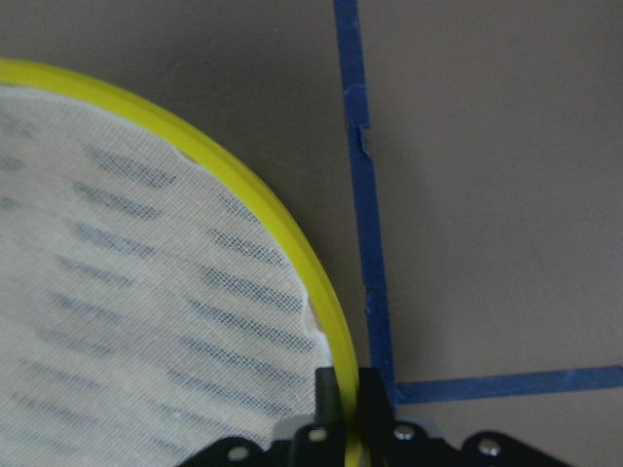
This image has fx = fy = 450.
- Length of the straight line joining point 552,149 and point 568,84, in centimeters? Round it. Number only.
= 3
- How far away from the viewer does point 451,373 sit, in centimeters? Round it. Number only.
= 20
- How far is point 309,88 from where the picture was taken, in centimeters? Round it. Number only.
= 19
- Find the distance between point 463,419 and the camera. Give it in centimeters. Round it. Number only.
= 20
